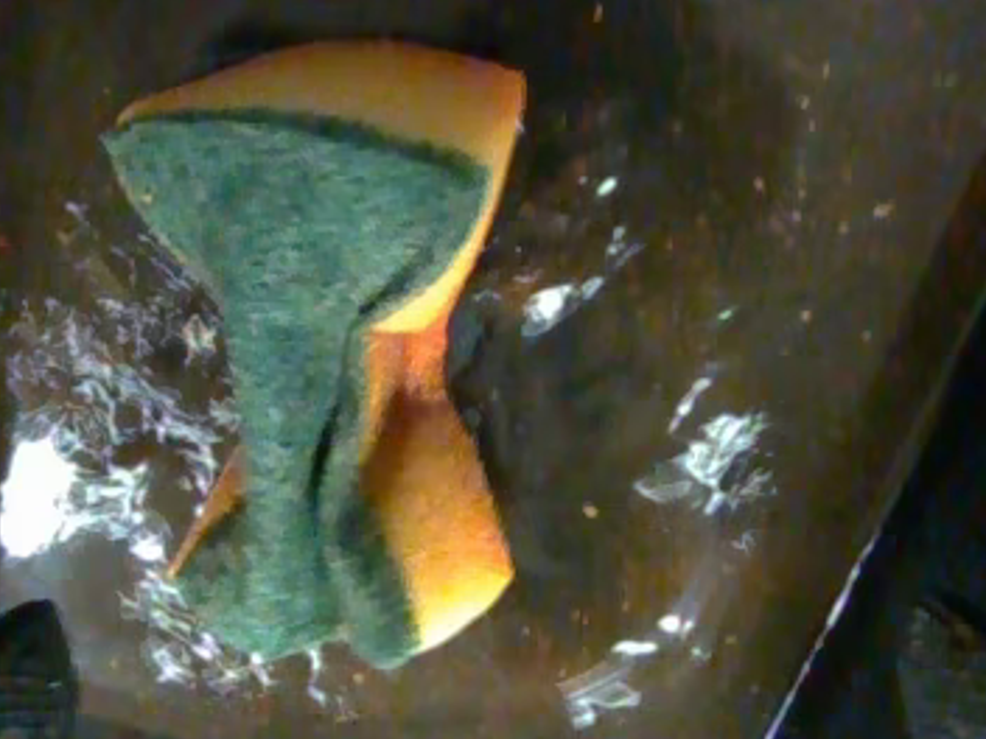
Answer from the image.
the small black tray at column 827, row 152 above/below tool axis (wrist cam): up by 3 cm
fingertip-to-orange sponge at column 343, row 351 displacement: left by 2 cm, up by 1 cm, forward by 4 cm
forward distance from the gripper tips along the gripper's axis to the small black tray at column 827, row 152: 6 cm
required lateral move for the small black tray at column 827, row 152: right
